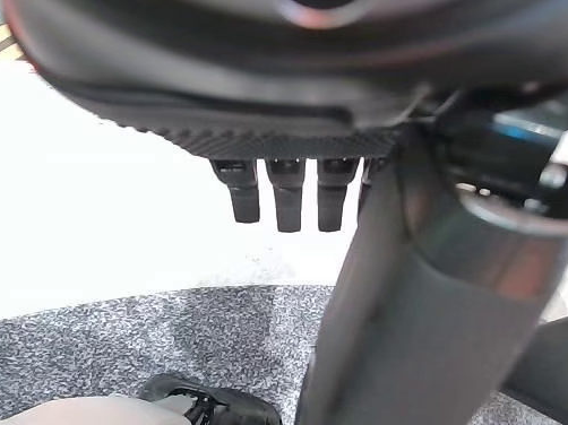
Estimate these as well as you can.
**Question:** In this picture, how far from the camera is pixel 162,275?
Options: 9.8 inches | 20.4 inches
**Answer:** 20.4 inches

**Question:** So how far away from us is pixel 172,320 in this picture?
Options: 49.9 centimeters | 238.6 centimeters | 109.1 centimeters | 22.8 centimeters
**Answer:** 49.9 centimeters

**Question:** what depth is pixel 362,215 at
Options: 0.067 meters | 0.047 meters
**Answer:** 0.067 meters

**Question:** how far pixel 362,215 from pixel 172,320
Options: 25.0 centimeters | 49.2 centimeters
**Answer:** 49.2 centimeters

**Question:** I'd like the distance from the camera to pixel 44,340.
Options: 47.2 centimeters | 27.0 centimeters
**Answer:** 47.2 centimeters

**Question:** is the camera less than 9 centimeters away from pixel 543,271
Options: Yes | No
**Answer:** Yes

